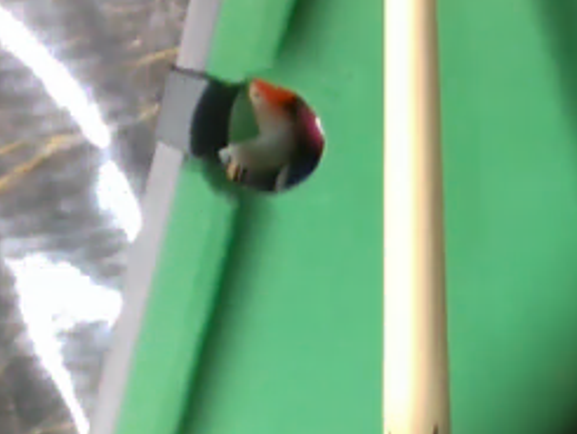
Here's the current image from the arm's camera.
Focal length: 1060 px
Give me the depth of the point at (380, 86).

32.1 centimeters or so.

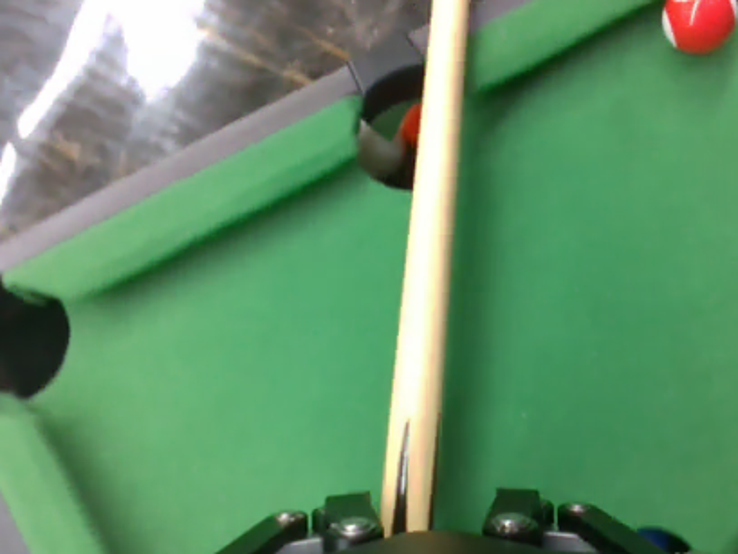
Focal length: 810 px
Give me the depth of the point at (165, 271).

28.1 centimeters or so.

